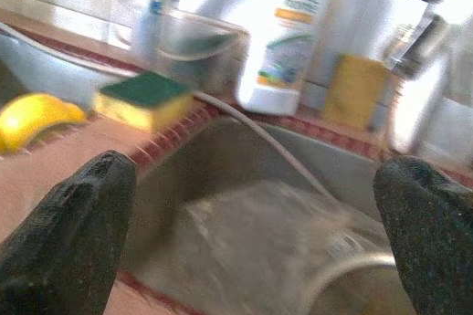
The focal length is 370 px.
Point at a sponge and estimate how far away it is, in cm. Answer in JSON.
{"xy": [148, 100], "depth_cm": 36.2}
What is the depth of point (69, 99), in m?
0.559
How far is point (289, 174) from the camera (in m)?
0.455
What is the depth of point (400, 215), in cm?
8.8
